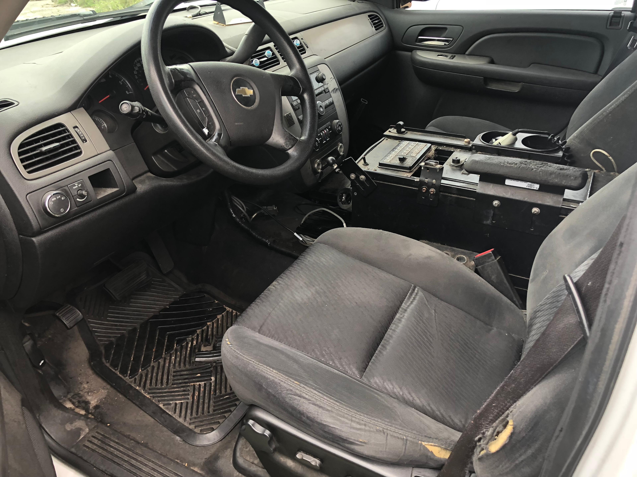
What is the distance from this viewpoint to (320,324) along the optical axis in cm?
96

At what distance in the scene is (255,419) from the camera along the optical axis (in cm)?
87

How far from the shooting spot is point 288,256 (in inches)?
72.4

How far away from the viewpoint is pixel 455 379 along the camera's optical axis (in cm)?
86

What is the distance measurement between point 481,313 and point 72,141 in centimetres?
107

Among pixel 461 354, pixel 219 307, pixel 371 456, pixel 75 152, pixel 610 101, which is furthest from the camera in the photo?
pixel 219 307

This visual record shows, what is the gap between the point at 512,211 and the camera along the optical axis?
4.15 ft

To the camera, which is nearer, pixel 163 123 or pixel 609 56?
pixel 163 123

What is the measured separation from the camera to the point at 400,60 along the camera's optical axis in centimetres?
260

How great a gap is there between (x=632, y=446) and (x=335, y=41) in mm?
2110

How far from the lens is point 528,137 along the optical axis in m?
1.50

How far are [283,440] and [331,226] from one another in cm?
125

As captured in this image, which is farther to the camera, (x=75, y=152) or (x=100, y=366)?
(x=100, y=366)

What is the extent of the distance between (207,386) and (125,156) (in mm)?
781

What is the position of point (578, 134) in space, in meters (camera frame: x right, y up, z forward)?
(0.79, 0.32, 1.34)

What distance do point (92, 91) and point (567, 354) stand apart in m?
1.20

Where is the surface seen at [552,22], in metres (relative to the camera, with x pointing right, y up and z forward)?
(1.11, 1.03, 2.09)

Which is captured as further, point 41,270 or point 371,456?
point 41,270

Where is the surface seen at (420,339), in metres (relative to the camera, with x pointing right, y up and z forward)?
(0.22, -0.21, 0.93)

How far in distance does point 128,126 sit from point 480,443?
1.15 m

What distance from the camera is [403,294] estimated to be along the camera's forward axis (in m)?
1.04

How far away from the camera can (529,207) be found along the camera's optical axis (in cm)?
123

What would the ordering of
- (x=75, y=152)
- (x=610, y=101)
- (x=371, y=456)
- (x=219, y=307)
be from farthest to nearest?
1. (x=219, y=307)
2. (x=610, y=101)
3. (x=75, y=152)
4. (x=371, y=456)
